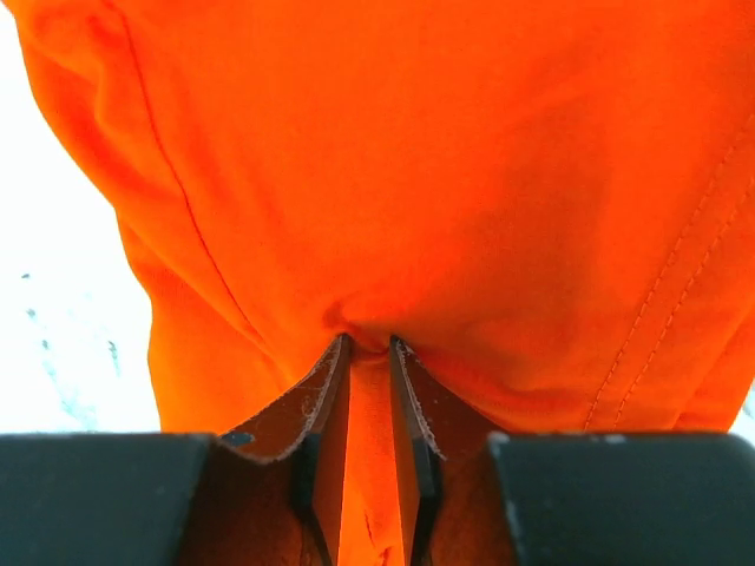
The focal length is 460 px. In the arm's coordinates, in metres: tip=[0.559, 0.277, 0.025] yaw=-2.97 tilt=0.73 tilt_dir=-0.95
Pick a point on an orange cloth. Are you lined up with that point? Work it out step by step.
Orange cloth: at (507, 185)
Spot straight below the gripper: (370, 346)
Offset right in the image ~ 0.040 m
Offset up in the image ~ 0.052 m
Image right, in the arm's axes = (cos(yaw), sin(yaw)) = (cos(-2.97), sin(-2.97)) = (-0.985, -0.171)
Image up, in the arm's axes = (-sin(yaw), cos(yaw)) = (0.171, -0.985)
Move = offset right * image right + offset up * image up = 0.040 * (-0.985, -0.171) + 0.052 * (0.171, -0.985) = (-0.031, -0.058) m
Target = tip + move = (0.559, 0.277) + (-0.031, -0.058) = (0.528, 0.219) m
Length of the move = sqrt((-0.031)**2 + (-0.058)**2) = 0.066 m
Lined up (within 0.02 m)? 0.066 >= 0.02, so no
